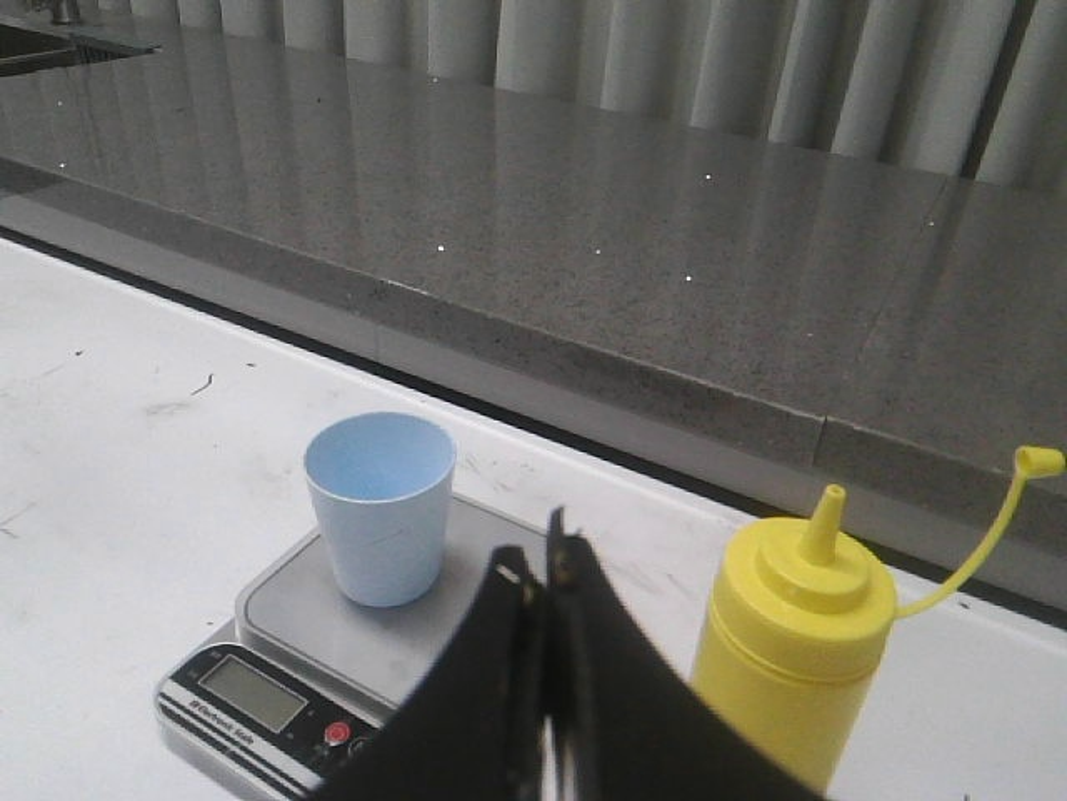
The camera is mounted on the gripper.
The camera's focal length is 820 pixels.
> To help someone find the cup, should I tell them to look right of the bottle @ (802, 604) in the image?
no
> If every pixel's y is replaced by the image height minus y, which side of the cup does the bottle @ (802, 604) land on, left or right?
right
